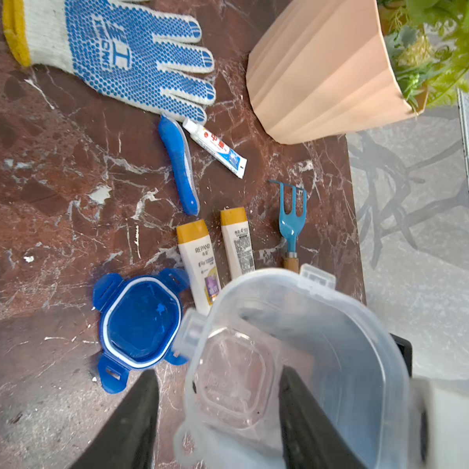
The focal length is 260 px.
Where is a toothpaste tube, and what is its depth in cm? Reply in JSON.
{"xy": [210, 142], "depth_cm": 32.4}
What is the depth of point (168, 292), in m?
0.281
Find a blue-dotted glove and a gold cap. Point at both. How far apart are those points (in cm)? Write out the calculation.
Blue-dotted glove: at (119, 43), depth ~ 26.2 cm
Gold cap: at (192, 231), depth ~ 28.9 cm
Gap across the image ~ 19.0 cm
Depth gap = 28.9 - 26.2 = 2.7 cm
Total distance = sqrt(gap across the image**2 + depth gap**2) = sqrt(19.0**2 + 2.7**2) = 19.2 cm
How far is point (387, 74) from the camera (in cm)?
25.9
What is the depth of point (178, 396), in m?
0.289
